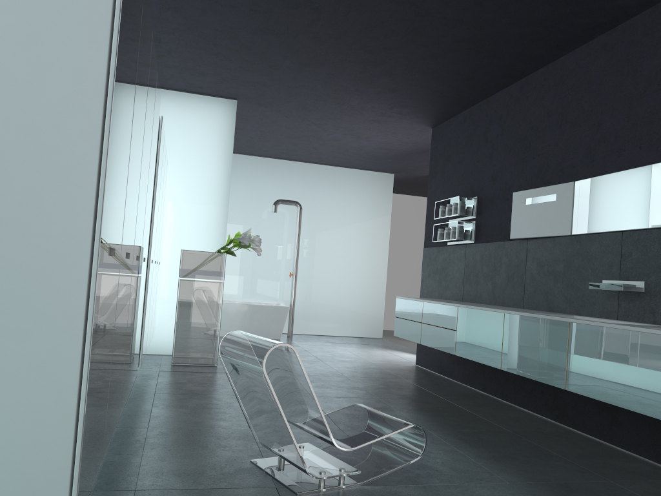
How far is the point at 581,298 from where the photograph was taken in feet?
17.8

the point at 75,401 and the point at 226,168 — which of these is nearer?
the point at 75,401

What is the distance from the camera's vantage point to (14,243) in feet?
5.87

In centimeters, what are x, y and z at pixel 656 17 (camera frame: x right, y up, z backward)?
(277, 206, -486)

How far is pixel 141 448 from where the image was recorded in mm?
3913

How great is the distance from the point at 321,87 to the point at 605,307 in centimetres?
451

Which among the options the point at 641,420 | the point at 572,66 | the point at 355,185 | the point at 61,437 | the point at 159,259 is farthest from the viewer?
the point at 355,185

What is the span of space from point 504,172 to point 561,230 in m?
1.46

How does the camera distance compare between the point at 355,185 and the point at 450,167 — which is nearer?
the point at 450,167

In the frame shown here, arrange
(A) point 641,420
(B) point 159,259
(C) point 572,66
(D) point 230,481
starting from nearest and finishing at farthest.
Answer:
1. (D) point 230,481
2. (A) point 641,420
3. (C) point 572,66
4. (B) point 159,259

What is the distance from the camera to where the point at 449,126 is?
8.59 m

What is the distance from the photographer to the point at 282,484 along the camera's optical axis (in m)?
3.42

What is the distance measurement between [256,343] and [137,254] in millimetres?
903

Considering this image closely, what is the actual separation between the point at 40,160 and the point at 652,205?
4.57 meters

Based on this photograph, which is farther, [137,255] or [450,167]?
[450,167]

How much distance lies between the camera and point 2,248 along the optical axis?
5.84ft

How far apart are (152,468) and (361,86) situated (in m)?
5.49

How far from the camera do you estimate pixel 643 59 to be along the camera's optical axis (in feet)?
16.3

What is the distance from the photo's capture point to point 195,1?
17.9 feet

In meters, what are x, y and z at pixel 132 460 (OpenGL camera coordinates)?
(-1.27, -1.28, -3.67)

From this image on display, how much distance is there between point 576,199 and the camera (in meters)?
5.61

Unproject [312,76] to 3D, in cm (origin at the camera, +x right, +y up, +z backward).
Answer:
(-22, 232, -723)

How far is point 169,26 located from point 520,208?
14.1 ft
